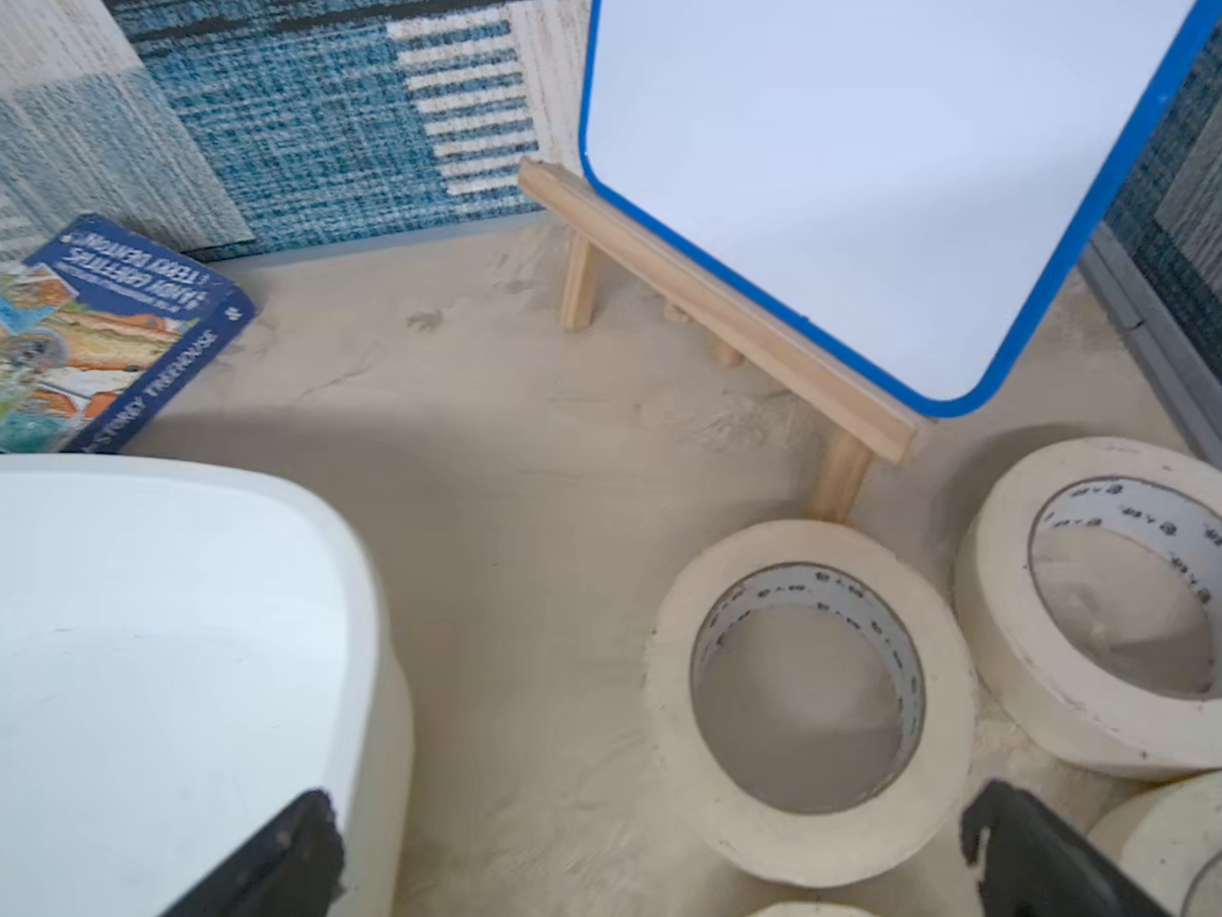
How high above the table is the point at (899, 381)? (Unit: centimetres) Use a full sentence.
The point at (899, 381) is 8.8 centimetres above the table.
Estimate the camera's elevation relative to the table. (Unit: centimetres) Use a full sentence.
The lens's height over the table is 27.4 centimetres.
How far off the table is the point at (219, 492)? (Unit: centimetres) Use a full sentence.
The point at (219, 492) is 9.1 centimetres above the table.
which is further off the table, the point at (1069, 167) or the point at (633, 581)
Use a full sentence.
The one that's higher is the point at (1069, 167).
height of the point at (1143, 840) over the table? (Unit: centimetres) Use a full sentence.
Relative to the table, the height of the point at (1143, 840) is 3.7 centimetres.
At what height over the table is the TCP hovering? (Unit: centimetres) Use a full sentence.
To bring its tips level with the table, the hand must descend 16.7 centimetres.
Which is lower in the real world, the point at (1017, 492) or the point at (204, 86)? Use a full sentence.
The one that's lower is the point at (1017, 492).
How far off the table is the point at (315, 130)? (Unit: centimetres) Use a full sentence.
The point at (315, 130) is 5.3 centimetres above the table.
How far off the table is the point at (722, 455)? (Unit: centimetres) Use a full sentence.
Relative to the table, the height of the point at (722, 455) is 0.0 centimetres.
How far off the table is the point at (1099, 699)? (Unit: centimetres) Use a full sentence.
Measured up from the table, the point at (1099, 699) is at 3.7 centimetres.
